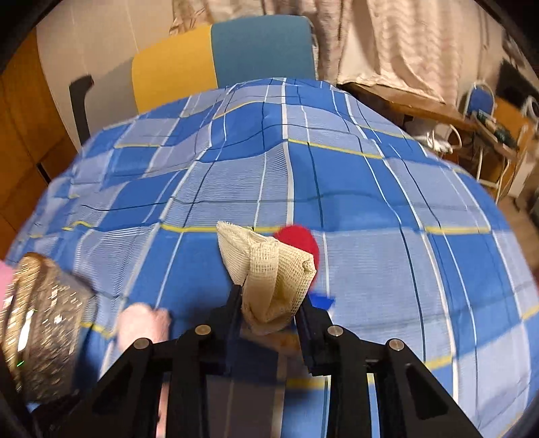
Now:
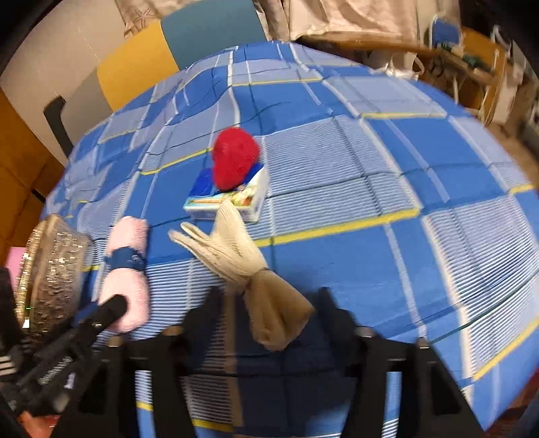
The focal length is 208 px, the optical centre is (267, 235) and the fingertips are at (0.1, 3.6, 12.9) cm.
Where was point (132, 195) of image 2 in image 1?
[149, 256]
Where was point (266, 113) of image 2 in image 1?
[330, 200]
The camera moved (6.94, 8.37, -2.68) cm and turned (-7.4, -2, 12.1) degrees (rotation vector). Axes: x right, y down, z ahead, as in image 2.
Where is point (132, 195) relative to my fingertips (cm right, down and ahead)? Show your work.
Same point in image 1: (149, 256)
Lens distortion: too large to triangulate
Depth by eye ≈ 25.3 cm
Right of the camera ≈ -19.8 cm
Down from the camera ≈ -5.9 cm
From the fingertips = (right, down, depth) - fingertips = (-19.8, -5.9, 25.3) - (0.1, 3.6, 12.9) = (-19.9, -9.5, 12.4) cm
Between the fingers? no
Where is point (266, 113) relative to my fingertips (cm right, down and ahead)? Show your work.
Same point in image 1: (330, 200)
Lens distortion: large, but it has little effect on this depth
With the camera's turn undone = (330, 200) rotated by (7.4, 2, -12.1) degrees = (328, 157)
Disparity in x = 328 - 266 = 62 px
Pixels from centre = 328 - 267 = 61 px
Depth = (focal length * move right - pixels from centre * move ahead) / disparity = (208 * 6.94 - 61 * (-2.68)) / 62 = (1443.52 - (-163.48)) / 62 = 1607 / 62 = 25.9 cm
Right of the camera ≈ -0.1 cm
Down from the camera ≈ -17.5 cm
From the fingertips = (right, down, depth) - fingertips = (-0.1, -17.5, 25.9) - (0.1, 3.6, 12.9) = (-0.2, -21.1, 13.0) cm
Between the fingers? no
